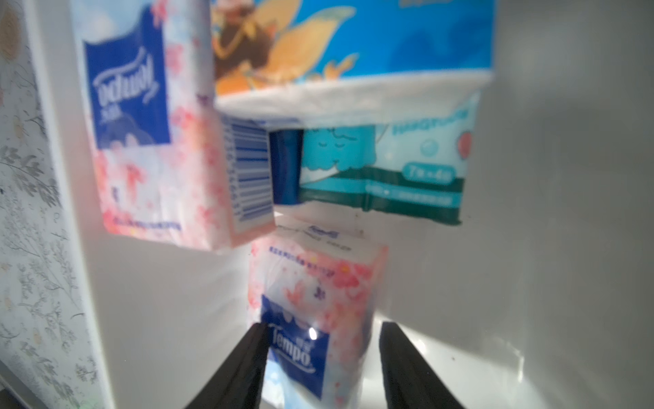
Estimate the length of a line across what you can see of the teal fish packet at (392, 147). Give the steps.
Actual size ≈ 4.7 cm
Edge pixels: (304, 135), (467, 159)
Size in the image = √((467 - 304)² + (159 - 135)²) = 165 px
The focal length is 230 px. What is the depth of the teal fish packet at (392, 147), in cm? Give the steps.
Depth = focal length × actual size / size in the image = 230 × 4.7 / 165 = 6.6 cm
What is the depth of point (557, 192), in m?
0.081
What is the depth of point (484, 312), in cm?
9.2
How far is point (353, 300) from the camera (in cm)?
7.6
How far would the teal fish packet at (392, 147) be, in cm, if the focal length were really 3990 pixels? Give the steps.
Depth = focal length × actual size / size in the image = 3990 × 4.7 / 165 = 113.7 cm
